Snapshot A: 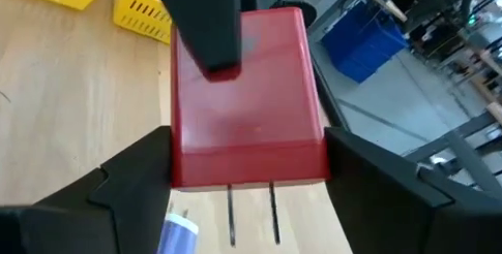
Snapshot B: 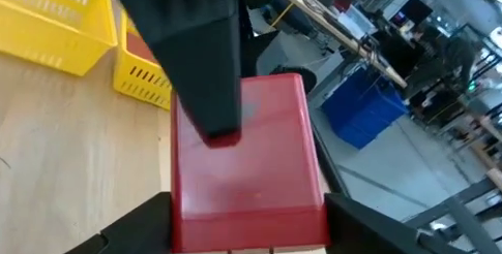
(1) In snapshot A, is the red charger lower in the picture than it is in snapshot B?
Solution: no
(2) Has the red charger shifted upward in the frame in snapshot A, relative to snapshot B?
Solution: yes
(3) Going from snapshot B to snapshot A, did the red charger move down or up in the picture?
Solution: up
